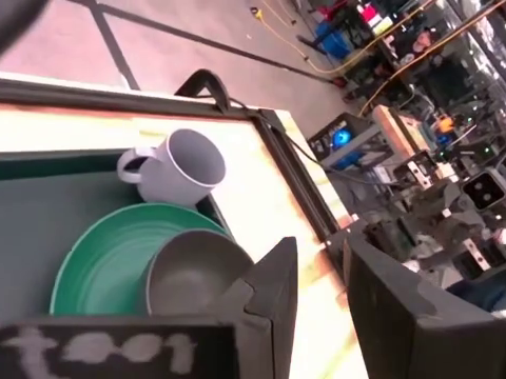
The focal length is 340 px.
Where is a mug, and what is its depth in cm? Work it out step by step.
Pixel: (177, 177)
Edges: (137, 187), (221, 152)
Span in pixels = sqrt((221 - 137)^2 + (187 - 152)^2) = 91 px
Physical span ≈ 11.6 cm
Depth = focal length * physical span / span in pixels = 340 * 11.6 / 91 = 43.3 cm
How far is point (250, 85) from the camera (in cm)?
335.0
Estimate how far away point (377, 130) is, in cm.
245.1
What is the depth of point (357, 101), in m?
5.330
